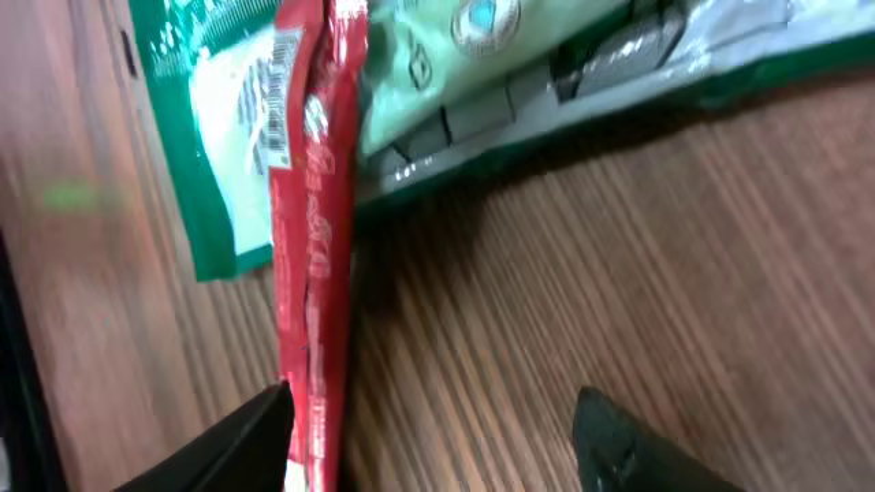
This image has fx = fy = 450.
Taking horizontal pixel position as a number rising toward the right, does the slim red wrapper score lower than the pale green packet located at (447, 43)?
Yes
Were the pale green packet located at (447, 43) swapped with the slim red wrapper, would the pale green packet located at (447, 43) move toward the right side of the frame?
No
